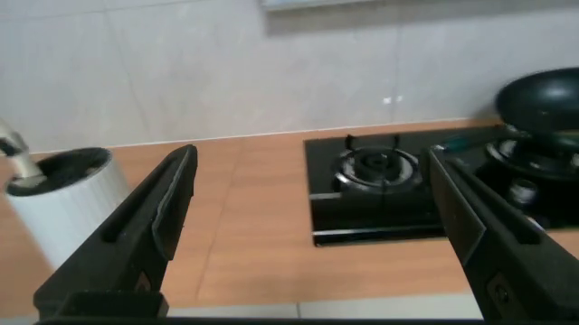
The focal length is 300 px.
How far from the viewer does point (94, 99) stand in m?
0.923

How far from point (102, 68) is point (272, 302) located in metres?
0.829

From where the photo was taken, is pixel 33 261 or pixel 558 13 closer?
pixel 33 261

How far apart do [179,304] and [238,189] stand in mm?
289

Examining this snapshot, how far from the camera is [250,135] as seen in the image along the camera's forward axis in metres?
0.978

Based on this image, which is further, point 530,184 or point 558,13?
point 558,13

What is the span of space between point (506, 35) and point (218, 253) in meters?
0.952

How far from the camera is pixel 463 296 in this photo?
43.8 centimetres

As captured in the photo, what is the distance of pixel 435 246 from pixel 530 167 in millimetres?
293

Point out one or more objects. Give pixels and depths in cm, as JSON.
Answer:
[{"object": "holder", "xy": [63, 203], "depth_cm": 41.5}]

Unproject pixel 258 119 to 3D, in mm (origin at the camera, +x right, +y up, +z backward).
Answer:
(-94, 141, -967)

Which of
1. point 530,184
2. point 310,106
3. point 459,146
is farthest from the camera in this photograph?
point 310,106

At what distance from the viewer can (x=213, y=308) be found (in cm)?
45.3

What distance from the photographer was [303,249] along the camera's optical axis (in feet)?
1.735

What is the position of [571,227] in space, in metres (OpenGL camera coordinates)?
(0.494, -0.112, -0.510)

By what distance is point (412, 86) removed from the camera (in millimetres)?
909

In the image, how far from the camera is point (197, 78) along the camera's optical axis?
0.888m

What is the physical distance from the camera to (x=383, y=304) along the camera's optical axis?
0.441 metres
